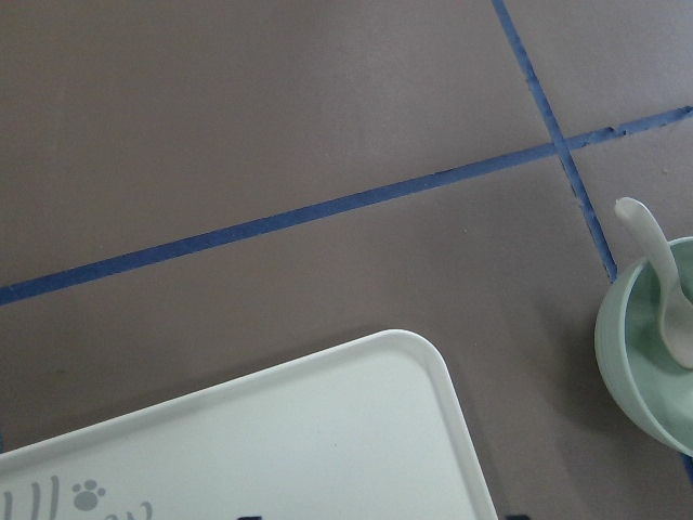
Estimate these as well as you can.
Question: Pixel (487,69) further away than pixel (93,317)? Yes or no?
Answer: Yes.

Question: Which one is less deep in the scene, pixel (325,265) or pixel (585,157)?
Answer: pixel (325,265)

Question: So how far away from us is pixel (178,314) in this picture (centimeters)? Digits only.
Answer: 29.8

Question: the depth at pixel (550,228) (centimeters)? Digits only.
Answer: 35.7

Question: Give me the depth of pixel (604,109). In centimeters, please. Digits only.
Answer: 38.7

